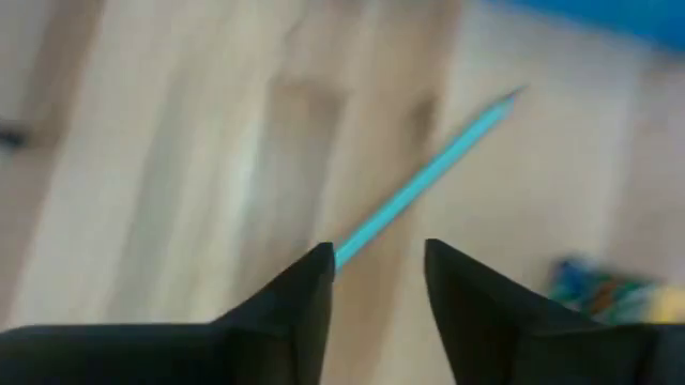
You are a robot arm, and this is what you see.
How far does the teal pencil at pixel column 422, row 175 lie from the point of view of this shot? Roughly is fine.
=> About 0.16 metres.
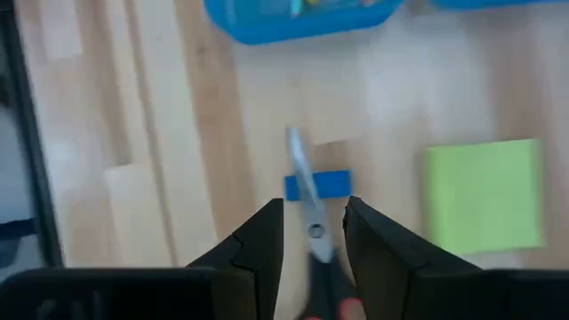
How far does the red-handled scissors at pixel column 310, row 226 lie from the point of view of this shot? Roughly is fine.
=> About 0.22 metres.
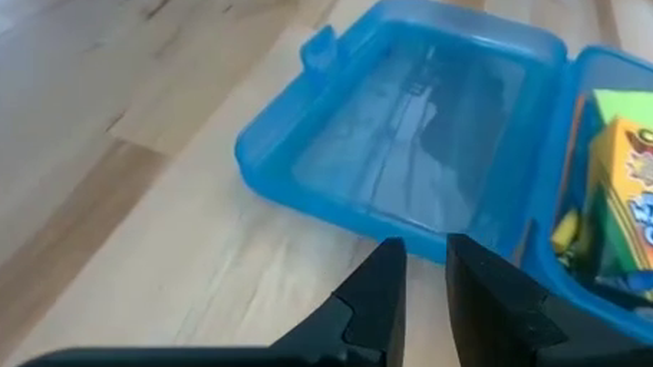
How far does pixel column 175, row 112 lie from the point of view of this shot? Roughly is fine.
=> About 0.26 metres.
